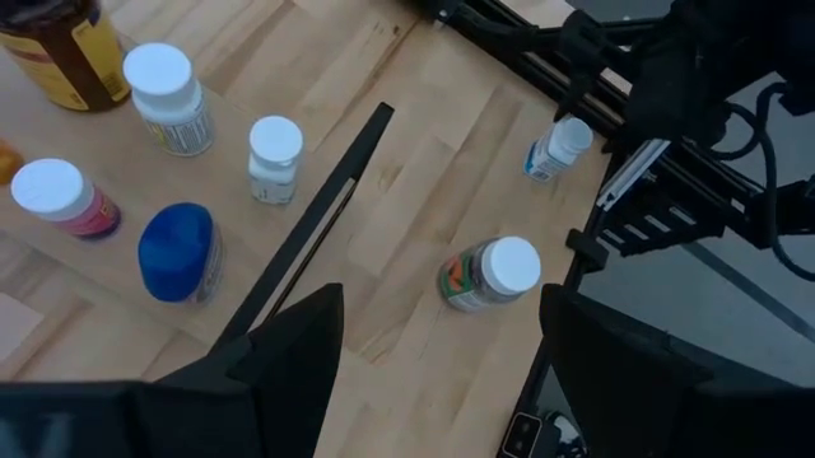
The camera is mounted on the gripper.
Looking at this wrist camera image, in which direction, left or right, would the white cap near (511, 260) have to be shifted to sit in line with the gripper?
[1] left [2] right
1
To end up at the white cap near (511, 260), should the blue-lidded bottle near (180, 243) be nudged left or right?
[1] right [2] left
1
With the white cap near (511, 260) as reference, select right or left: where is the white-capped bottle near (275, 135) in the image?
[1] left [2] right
1
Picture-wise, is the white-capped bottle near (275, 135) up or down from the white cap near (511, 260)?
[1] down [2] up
2
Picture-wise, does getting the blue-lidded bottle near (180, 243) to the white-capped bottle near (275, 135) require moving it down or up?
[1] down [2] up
2
